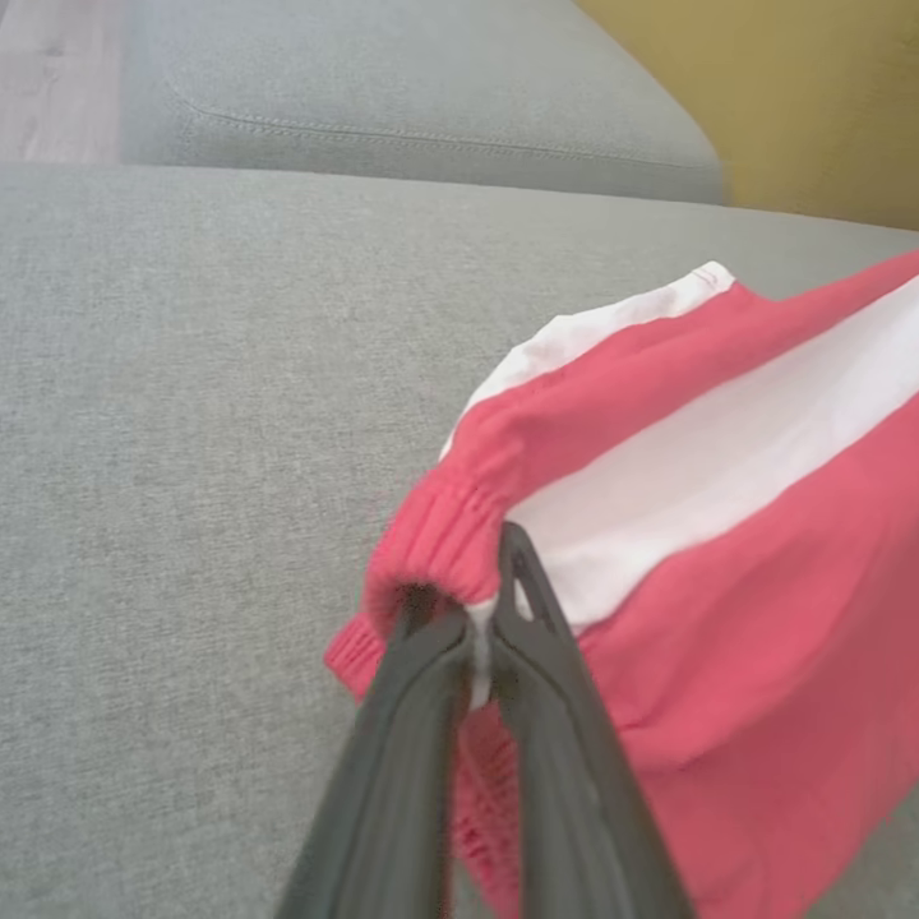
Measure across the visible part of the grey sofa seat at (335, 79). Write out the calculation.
Real size ≈ 53.5 cm
Edges: (127, 65), (675, 103)
Size in pixels = sqrt((675 - 127)^2 + (103 - 65)^2) = 549 px
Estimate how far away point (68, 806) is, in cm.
14.5
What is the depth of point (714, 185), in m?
0.649
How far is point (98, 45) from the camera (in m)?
1.160
